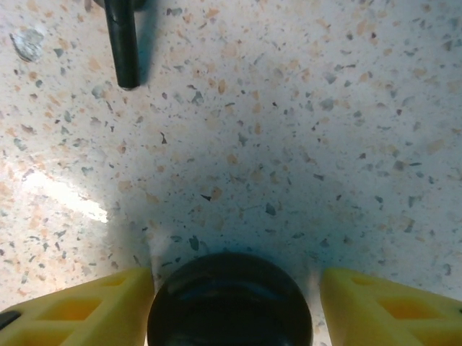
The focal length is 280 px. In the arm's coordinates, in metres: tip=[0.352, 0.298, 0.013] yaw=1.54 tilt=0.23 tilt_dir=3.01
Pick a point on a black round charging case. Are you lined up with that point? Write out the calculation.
Black round charging case: pixel (230, 300)
Going straight down, the gripper lands at: (236, 280)
Gap right in the image ≈ -0.002 m
Gap up in the image ≈ 0.005 m (measured in the arm's xy plane; from this camera angle, the point appears below the landing spot)
Image right, in the arm's axes = (cos(yaw), sin(yaw)) = (cos(1.54), sin(1.54)) = (0.031, 1.000)
Image up, in the arm's axes = (-sin(yaw), cos(yaw)) = (-1.000, 0.031)
Move = gap right × image right + gap up × image up = -0.002 × (0.031, 1.000) + 0.005 × (-1.000, 0.031) = (-0.005, -0.002) m
Goal = tip + move = (0.352, 0.298) + (-0.005, -0.002) = (0.347, 0.296) m
Distance to move = √((-0.005)² + (-0.002)²) = 0.005 m
Lined up (within 0.02 m)? 0.005 < 0.02, so yes
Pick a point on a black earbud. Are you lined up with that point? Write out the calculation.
Black earbud: pixel (123, 43)
Going straight down, the gripper lands at: (236, 280)
Gap right in the image ≈ -0.026 m
Gap up in the image ≈ 0.071 m
Image right, in the arm's axes = (cos(yaw), sin(yaw)) = (cos(1.54), sin(1.54)) = (0.031, 1.000)
Image up, in the arm's axes = (-sin(yaw), cos(yaw)) = (-1.000, 0.031)
Move = gap right × image right + gap up × image up = -0.026 × (0.031, 1.000) + 0.071 × (-1.000, 0.031) = (-0.072, -0.024) m
Goal = tip + move = (0.352, 0.298) + (-0.072, -0.024) = (0.280, 0.274) m
Distance to move = √((-0.072)² + (-0.024)²) = 0.076 m
Lined up (within 0.02 m)? 0.076 ≥ 0.02, so no
